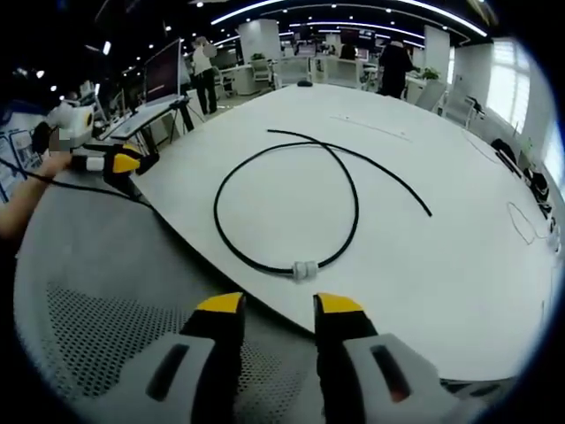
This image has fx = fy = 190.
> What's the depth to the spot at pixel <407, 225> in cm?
26.1 cm
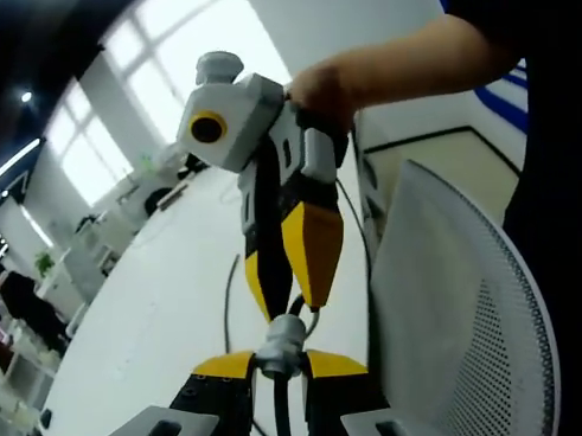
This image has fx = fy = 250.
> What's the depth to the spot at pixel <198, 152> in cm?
17.8 cm
